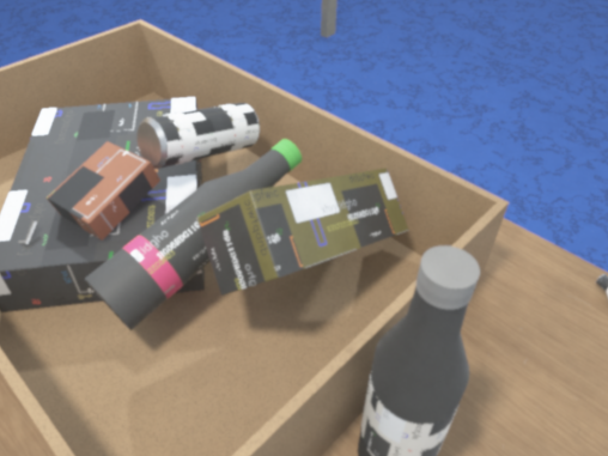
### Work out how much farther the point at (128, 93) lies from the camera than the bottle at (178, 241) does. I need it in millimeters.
366

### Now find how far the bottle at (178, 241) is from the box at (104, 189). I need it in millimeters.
121

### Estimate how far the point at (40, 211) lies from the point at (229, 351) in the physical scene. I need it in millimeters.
254

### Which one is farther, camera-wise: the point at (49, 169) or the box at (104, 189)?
point at (49, 169)

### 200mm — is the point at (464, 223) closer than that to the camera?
no

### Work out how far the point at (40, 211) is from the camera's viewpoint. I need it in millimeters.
548

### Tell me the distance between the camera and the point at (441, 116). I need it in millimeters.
2003

